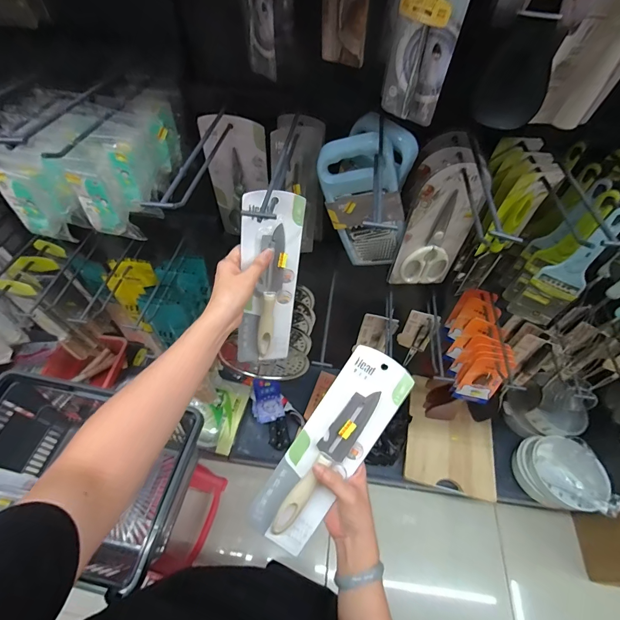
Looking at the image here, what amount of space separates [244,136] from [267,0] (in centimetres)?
23.7

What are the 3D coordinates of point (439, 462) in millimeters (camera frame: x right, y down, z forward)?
(494, 580, 1297)

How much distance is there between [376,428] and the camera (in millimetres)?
440

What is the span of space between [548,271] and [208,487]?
1.357m

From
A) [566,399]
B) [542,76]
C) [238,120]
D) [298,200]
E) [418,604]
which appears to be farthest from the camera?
[418,604]

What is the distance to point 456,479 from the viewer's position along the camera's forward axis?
129.5cm

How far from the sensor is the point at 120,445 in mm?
359

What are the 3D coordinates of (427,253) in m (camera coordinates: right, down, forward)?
(0.226, -0.109, 0.656)

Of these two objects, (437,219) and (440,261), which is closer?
(437,219)

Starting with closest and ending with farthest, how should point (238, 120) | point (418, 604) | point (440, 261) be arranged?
point (238, 120) < point (440, 261) < point (418, 604)

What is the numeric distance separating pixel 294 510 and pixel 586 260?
0.565 meters

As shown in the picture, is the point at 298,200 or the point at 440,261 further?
the point at 440,261

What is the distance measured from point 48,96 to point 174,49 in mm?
213

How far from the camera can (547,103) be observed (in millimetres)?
419

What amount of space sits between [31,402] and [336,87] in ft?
3.281

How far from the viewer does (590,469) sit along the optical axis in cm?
119.6

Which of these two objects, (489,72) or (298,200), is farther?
(298,200)

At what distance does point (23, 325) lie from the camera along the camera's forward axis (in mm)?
1106

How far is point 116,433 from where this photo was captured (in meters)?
0.360

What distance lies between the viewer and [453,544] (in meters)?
1.519

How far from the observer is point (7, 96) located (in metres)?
0.484

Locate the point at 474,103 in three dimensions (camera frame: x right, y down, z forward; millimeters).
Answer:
(184, -231, 381)

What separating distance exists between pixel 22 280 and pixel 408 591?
1976 millimetres
